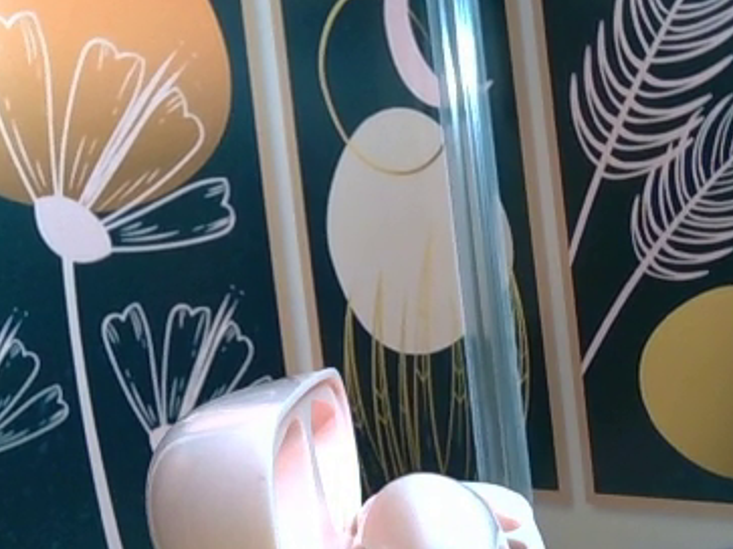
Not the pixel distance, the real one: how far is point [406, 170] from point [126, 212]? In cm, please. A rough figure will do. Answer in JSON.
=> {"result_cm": 32}
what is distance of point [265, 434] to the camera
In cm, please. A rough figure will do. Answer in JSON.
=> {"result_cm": 8}
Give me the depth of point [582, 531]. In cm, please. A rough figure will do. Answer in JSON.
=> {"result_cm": 82}
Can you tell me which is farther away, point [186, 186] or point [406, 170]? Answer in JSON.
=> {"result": "point [406, 170]"}
